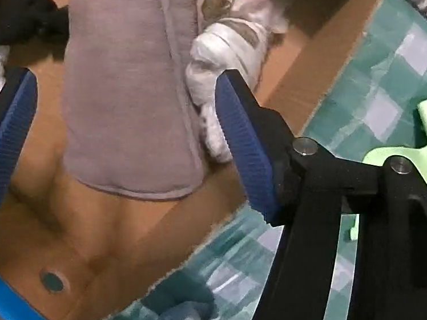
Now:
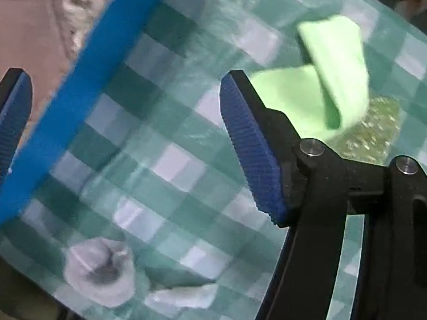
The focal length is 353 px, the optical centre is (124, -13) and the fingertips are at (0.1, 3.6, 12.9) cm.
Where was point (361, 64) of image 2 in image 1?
out of view
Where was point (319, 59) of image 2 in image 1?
out of view
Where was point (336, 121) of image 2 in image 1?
out of view
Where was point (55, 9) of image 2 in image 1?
[183, 75]
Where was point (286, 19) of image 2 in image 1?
[407, 94]
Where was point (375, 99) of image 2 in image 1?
out of view
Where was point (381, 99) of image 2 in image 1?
out of view
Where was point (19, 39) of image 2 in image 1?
[133, 106]
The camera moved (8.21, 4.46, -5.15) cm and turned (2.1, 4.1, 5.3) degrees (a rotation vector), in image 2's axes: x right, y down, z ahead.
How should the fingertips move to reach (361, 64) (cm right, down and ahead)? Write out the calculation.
Same point in image 1: out of view, so can't triangulate
Depth ≈ 22.6 cm
Right of the camera ≈ 18.6 cm
Down from the camera ≈ 6.1 cm
Offset = (right, down, depth) - fingertips = (18.6, 6.1, 22.6) - (0.1, 3.6, 12.9) = (18.5, 2.5, 9.7) cm
Between the fingers? no
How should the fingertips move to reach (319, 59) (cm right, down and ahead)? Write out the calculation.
Same point in image 1: out of view, so can't triangulate
Depth ≈ 22.3 cm
Right of the camera ≈ 14.1 cm
Down from the camera ≈ 5.2 cm
Offset = (right, down, depth) - fingertips = (14.1, 5.2, 22.3) - (0.1, 3.6, 12.9) = (14.0, 1.6, 9.4) cm
Between the fingers? no
